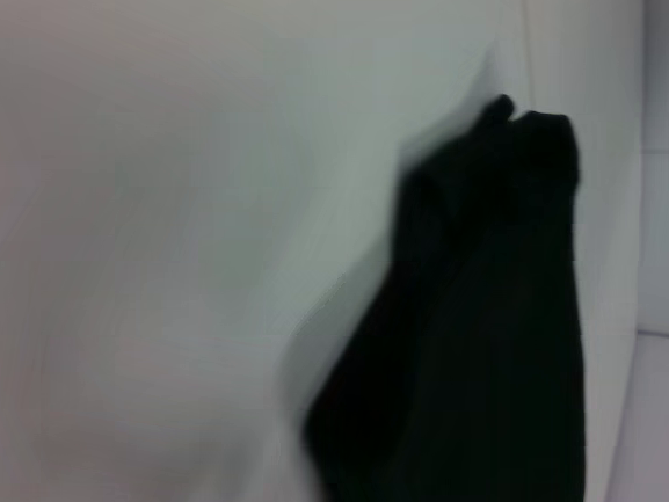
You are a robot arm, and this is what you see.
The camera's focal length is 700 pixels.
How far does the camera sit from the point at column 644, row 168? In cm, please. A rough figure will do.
105cm.
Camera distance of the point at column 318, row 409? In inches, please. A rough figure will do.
9in.
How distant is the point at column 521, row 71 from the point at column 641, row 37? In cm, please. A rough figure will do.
59cm.
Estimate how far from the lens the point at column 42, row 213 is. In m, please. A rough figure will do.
0.12m.
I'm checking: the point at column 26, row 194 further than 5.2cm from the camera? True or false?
True.
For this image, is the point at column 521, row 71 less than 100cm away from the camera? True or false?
True.
